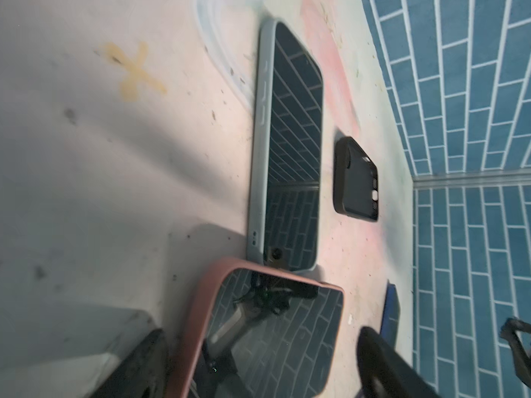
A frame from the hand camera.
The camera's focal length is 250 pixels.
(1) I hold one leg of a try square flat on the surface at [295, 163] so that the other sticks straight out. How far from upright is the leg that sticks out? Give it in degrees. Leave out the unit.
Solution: 2
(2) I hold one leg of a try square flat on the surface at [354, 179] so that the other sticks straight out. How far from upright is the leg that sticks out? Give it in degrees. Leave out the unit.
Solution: 1
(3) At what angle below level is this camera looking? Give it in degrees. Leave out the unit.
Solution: 36
